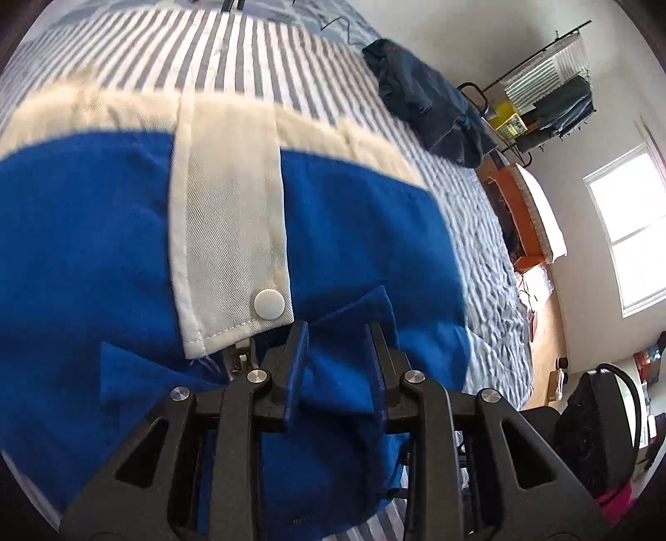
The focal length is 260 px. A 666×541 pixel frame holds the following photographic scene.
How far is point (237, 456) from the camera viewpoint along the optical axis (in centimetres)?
4.1

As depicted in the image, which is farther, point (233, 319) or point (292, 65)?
point (292, 65)

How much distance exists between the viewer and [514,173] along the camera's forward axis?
136.8 centimetres

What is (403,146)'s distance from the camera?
338 millimetres

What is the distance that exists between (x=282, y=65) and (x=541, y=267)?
109.90 inches

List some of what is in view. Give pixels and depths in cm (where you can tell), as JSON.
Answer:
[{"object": "blue garment", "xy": [104, 233]}, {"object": "cream placket", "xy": [229, 207], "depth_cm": 10.7}]

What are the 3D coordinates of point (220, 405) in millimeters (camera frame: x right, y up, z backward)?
(-31, -39, -58)

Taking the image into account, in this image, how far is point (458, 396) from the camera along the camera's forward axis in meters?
0.06

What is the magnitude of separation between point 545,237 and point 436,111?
4.868ft

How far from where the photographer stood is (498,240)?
0.43 metres

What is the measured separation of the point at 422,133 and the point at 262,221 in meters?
0.38

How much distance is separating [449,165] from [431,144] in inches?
2.34

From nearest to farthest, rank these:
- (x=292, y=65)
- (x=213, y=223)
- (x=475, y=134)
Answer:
(x=213, y=223)
(x=292, y=65)
(x=475, y=134)

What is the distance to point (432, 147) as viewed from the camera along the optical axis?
0.38 m

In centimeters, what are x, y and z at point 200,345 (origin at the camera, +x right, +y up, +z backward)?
(-5.5, -3.3, -9.3)

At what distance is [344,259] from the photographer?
0.426ft

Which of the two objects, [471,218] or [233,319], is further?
[471,218]

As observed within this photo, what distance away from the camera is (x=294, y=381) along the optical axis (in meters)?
0.07
